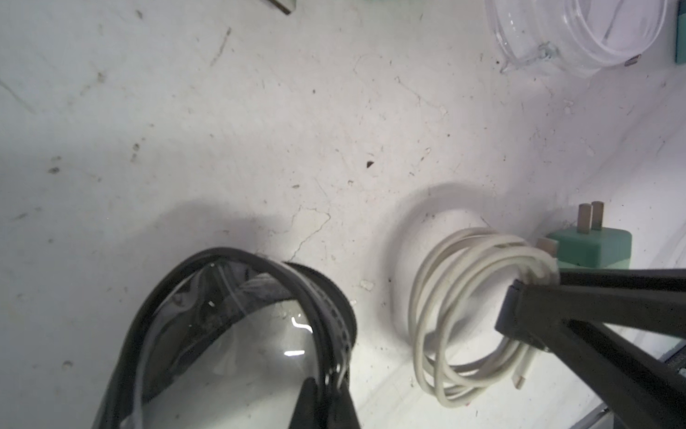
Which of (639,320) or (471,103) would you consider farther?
(471,103)

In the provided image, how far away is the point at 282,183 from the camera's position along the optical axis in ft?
0.359

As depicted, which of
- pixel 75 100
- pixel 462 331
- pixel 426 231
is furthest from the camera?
pixel 462 331

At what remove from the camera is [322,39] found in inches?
4.40

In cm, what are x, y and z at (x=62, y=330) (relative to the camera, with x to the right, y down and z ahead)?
(-8.0, 3.1, 8.4)

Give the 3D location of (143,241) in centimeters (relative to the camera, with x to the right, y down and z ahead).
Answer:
(-6.1, 0.8, 9.1)

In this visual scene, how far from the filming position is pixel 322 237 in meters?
0.119

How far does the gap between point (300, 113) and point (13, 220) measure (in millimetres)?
86

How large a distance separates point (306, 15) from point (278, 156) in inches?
1.82

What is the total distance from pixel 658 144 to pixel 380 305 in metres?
0.267

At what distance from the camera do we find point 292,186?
111mm

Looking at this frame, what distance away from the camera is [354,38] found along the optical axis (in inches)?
4.62

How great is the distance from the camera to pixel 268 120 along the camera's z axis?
105 millimetres

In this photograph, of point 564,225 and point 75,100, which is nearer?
point 75,100

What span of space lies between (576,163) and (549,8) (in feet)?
0.336

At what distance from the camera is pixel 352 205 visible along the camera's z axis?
0.124 m

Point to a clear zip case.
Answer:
(227, 354)

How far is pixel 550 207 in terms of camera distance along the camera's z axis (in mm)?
191
